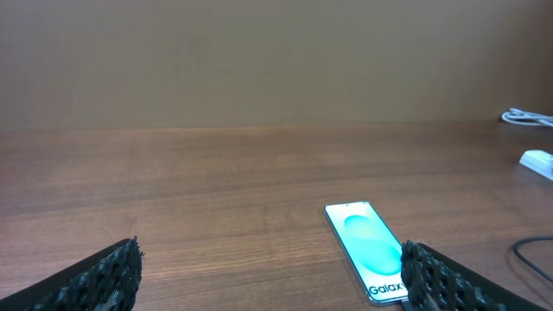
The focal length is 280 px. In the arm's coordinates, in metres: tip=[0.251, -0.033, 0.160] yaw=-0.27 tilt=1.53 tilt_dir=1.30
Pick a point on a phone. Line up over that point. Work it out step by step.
Phone: pixel (371, 244)
Going straight down, the gripper lands: below the image
Error right in the image ≈ 0.122 m
Error up in the image ≈ 0.171 m
Image right, in the arm's axes = (cos(yaw), sin(yaw)) = (cos(-0.27), sin(-0.27)) = (0.964, -0.267)
Image up, in the arm's axes = (-sin(yaw), cos(yaw)) = (0.267, 0.964)
Move = error right * image right + error up * image up = 0.122 * (0.964, -0.267) + 0.171 * (0.267, 0.964) = (0.163, 0.132) m
Target = tip + move = (0.251, -0.033) + (0.163, 0.132) = (0.414, 0.099) m
Length of the move = sqrt(0.163^2 + 0.132^2) = 0.210 m
Already lined up (within 0.02 m)? 0.210 >= 0.02, so no
